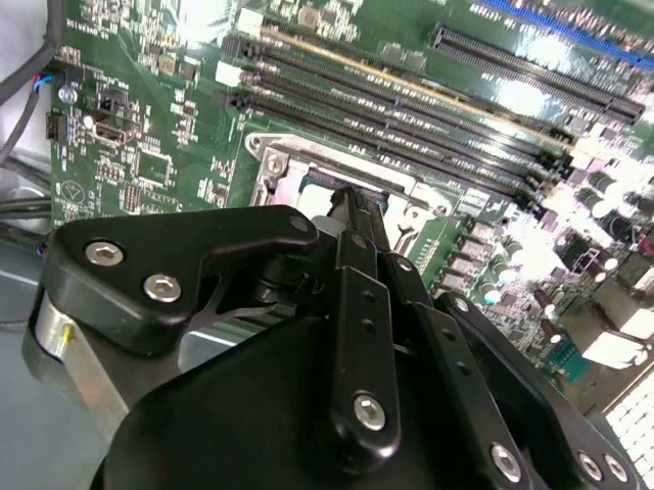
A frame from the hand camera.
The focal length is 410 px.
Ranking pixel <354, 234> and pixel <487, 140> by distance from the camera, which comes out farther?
Pixel <487, 140>
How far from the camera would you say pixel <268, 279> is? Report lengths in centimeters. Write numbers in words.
Eleven centimetres
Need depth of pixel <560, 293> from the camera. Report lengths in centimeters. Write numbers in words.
Twenty-one centimetres
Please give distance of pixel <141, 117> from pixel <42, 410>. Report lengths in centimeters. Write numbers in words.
Fourteen centimetres
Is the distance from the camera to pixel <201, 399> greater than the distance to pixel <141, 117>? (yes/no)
No
